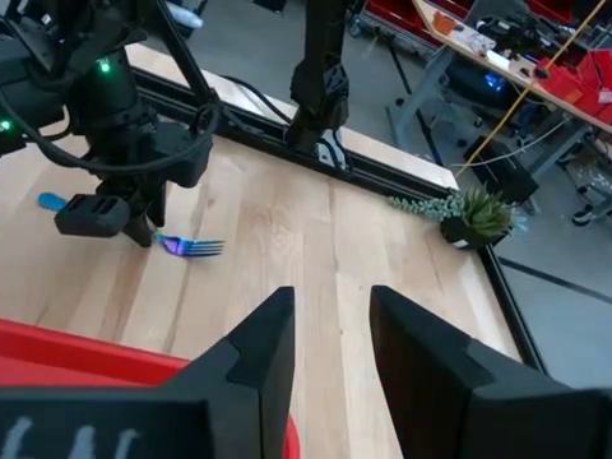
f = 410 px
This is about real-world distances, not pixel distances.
1. How much is the distance from the point at column 176, row 277 to the point at column 236, row 98? Round it.
39 cm
2. What's the range from the camera to the point at column 209, row 93? Round it.
59 cm
3. Which has the lower depth value, the point at column 274, row 26 or the fork?
the fork
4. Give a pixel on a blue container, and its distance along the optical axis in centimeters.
can't see any blue container
